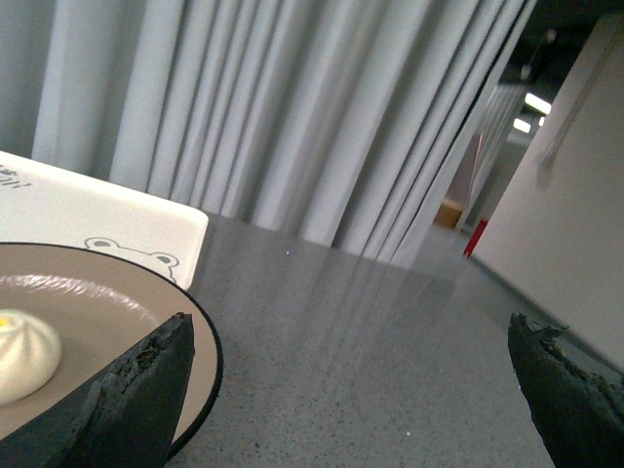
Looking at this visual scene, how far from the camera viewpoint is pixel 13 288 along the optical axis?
0.278 m

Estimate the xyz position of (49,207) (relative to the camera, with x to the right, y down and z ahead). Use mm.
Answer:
(-330, -40, 483)

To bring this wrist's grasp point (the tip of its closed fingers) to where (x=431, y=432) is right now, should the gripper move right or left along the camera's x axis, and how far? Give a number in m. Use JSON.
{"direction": "right", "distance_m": 0.101}

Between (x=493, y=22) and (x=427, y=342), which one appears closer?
(x=427, y=342)

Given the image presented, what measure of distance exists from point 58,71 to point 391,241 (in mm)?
602

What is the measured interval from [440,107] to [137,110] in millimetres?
496

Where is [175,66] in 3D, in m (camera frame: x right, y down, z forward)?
(-0.207, -0.259, 0.581)

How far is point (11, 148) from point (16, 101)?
7.4 centimetres

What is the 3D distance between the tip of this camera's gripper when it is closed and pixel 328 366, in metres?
0.307

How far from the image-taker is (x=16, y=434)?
2.37 inches

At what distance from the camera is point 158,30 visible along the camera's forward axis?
0.550 meters

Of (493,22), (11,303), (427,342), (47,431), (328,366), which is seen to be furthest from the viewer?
(493,22)

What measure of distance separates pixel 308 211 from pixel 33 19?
50.1 centimetres

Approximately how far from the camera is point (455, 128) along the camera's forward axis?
684 mm

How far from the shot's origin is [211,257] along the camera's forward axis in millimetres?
516

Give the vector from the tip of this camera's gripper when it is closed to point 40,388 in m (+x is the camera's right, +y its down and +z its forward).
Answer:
(-0.169, 0.067, 0.128)

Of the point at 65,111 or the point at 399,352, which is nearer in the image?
the point at 399,352

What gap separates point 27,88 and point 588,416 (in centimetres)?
75.0

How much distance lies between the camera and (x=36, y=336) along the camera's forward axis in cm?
21.5

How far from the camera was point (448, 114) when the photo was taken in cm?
68.1

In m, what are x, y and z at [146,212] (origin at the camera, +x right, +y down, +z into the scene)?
(-0.245, -0.040, 0.573)

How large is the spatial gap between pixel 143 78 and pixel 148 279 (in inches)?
15.47

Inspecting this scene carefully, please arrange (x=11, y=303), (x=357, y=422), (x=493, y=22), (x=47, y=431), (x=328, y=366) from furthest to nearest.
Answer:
(x=493, y=22)
(x=328, y=366)
(x=357, y=422)
(x=11, y=303)
(x=47, y=431)

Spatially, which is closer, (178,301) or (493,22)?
(178,301)

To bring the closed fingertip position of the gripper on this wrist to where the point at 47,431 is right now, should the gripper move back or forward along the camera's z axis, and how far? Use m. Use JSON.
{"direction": "back", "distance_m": 0.040}

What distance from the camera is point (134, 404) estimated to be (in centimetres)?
7.2

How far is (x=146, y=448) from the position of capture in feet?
0.255
